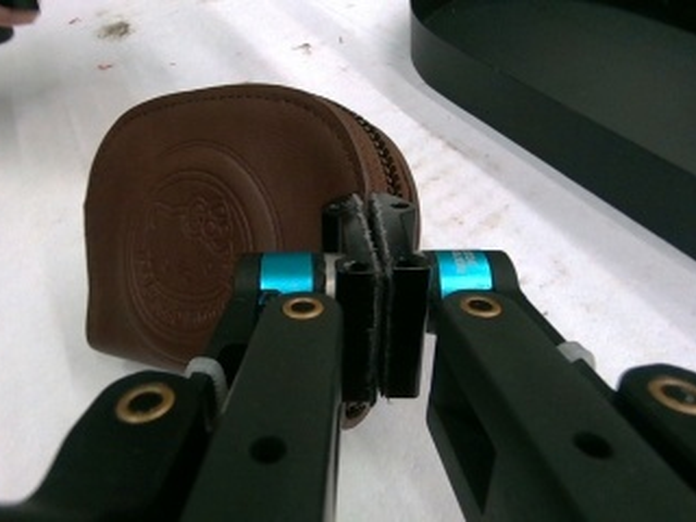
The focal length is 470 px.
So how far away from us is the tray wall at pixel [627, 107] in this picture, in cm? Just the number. 22.4
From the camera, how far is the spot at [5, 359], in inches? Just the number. 6.7
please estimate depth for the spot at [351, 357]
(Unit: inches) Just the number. 3.6
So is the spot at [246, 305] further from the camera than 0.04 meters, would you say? Yes.
